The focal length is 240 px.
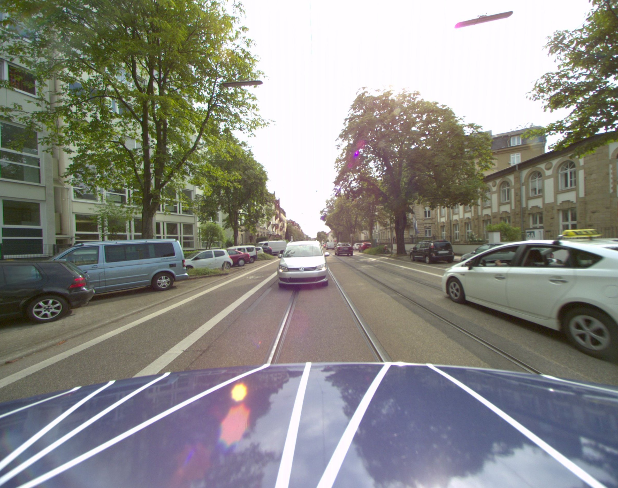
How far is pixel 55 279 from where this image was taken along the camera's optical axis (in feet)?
18.2

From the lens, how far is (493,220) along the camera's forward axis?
968 inches

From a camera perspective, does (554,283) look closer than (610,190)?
Yes

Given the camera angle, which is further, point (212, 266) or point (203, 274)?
point (212, 266)

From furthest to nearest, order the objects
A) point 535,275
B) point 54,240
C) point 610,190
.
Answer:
point 610,190, point 54,240, point 535,275

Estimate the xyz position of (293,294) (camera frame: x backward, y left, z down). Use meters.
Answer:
(-7.87, 0.51, 1.68)

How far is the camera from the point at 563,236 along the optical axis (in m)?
18.0

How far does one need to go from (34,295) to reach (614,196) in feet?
91.9

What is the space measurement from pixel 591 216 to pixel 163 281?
25651 mm

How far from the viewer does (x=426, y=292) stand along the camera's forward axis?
7487mm

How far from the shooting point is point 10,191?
11.4 m

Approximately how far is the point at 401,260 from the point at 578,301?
61.5 feet

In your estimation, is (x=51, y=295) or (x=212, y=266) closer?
(x=51, y=295)

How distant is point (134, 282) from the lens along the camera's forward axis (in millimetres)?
8172

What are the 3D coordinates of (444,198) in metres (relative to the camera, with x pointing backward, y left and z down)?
(-18.50, -10.66, -3.61)

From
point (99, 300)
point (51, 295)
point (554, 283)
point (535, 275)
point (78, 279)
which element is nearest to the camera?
point (554, 283)

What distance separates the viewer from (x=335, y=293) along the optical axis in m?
7.70

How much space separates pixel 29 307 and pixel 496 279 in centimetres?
993

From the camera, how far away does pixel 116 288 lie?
7.83 m

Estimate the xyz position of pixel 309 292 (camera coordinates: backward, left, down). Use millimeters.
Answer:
(-7920, -19, 1649)

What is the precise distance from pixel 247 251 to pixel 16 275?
16.1 meters

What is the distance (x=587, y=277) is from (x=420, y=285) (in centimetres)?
596

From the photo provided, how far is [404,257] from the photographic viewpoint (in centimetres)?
2194
